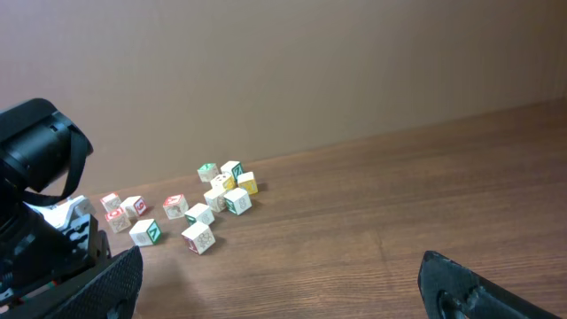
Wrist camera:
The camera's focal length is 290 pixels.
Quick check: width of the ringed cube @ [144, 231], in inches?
1.6
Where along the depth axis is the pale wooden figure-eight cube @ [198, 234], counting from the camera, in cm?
39.6
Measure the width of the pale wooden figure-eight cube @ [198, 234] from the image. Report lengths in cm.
3.6
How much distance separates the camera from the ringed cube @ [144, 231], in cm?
43.7
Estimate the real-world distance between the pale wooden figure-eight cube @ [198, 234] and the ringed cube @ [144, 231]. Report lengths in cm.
10.2
